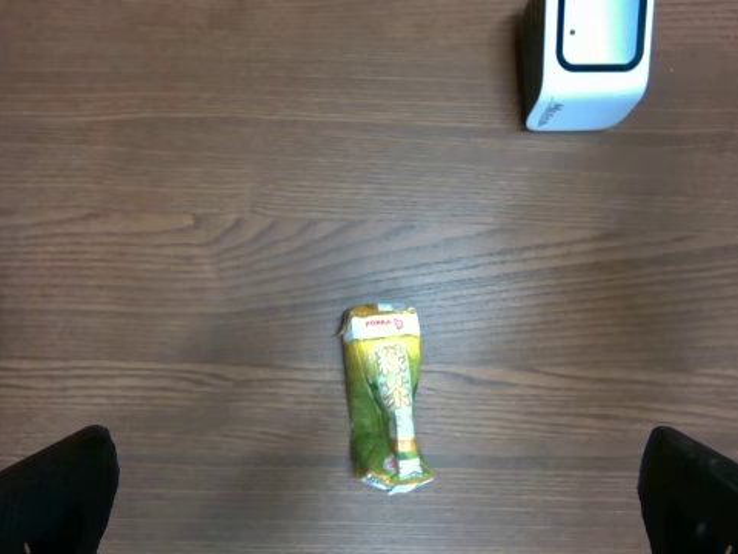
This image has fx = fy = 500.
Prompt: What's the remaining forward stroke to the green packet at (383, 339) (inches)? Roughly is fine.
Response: 10

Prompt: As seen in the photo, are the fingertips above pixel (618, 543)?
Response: yes

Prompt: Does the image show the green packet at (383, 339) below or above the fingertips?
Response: above

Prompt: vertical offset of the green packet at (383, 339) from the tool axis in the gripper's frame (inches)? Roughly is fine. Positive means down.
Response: 5

